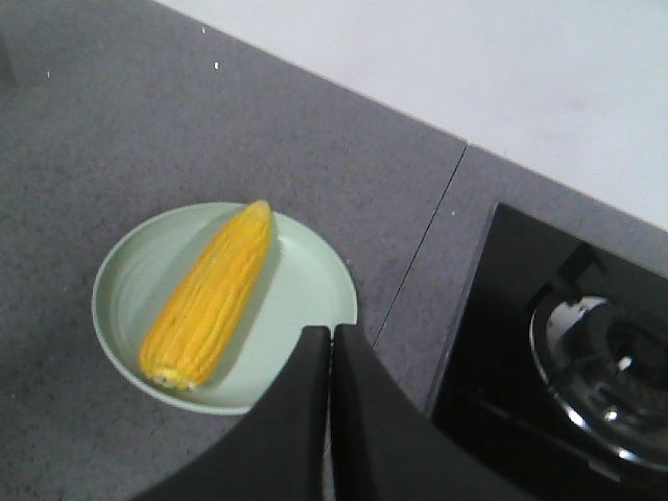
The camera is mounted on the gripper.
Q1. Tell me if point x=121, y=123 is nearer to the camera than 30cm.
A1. no

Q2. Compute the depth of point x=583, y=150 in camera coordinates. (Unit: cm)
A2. ~62.2cm

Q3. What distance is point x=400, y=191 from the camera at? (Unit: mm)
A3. ~563mm

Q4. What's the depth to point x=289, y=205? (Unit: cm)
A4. ~50.6cm

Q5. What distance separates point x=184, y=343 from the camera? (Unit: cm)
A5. ~33.9cm

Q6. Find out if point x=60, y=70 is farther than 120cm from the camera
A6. no

